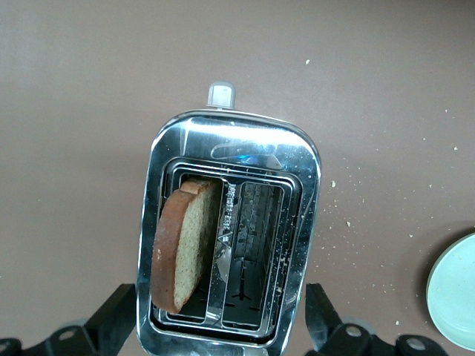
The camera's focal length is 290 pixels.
Using the gripper's own axes, the move from the fingertips to the bread slice located at (185, 235) is 1.2 inches left, 0.6 inches up and 2.3 inches forward.
To bring the tool in line with the mint-green plate located at (450, 285), nudge it right.
The toaster located at (240, 311) appears at a camera distance of 11.2 inches.
To be in line with the toaster located at (240, 311), the fingertips should slide 0.4 inches right.
In the gripper's forward direction, the gap from the tips to the mint-green plate located at (450, 285) measures 10.5 inches.
Aligning the fingers with the toaster located at (240, 311), as seen in the wrist camera, takes a vertical move of 3.1 inches down.
